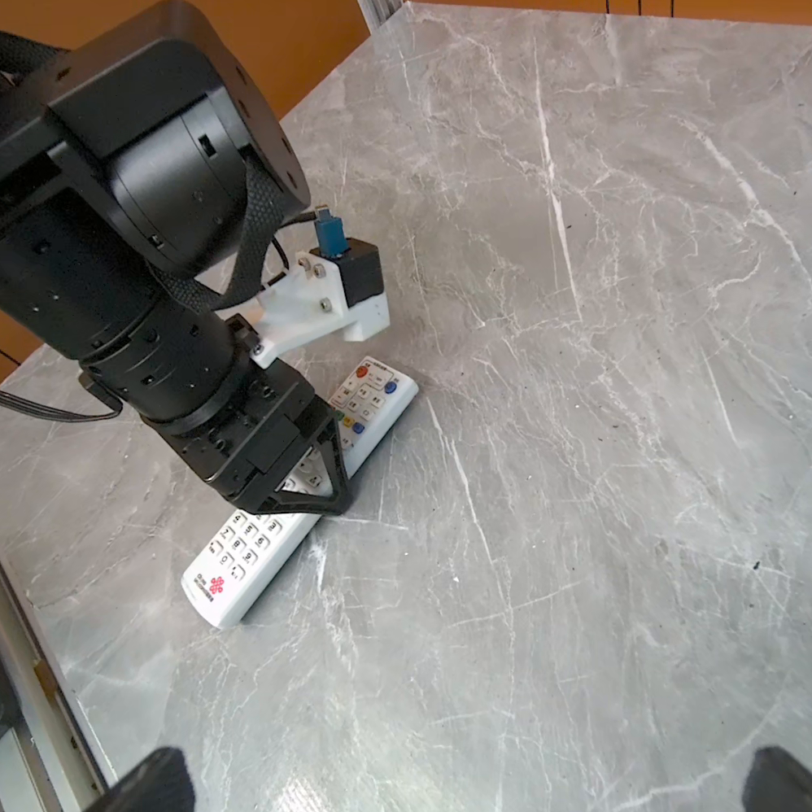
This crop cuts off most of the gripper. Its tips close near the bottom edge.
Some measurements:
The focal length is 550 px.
Where's the remote relative to the claw, left or right?

Left.

Would a 30 centimeters advance of the TCP along its approach vector fall short of the remote? Yes or no?

No.

